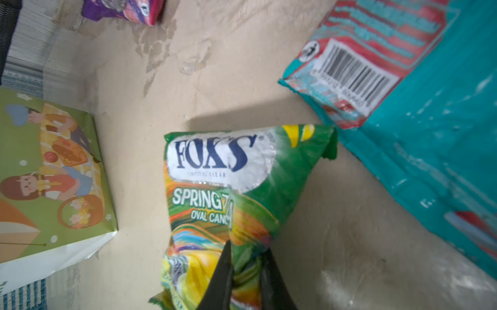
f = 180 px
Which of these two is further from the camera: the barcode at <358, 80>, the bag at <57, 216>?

The bag is further.

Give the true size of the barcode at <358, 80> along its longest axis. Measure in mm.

Probably 34 millimetres.

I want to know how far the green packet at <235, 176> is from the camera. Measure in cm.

Looks like 8.2 centimetres.

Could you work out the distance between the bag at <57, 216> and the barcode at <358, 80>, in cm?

Best guess: 32.2 centimetres.

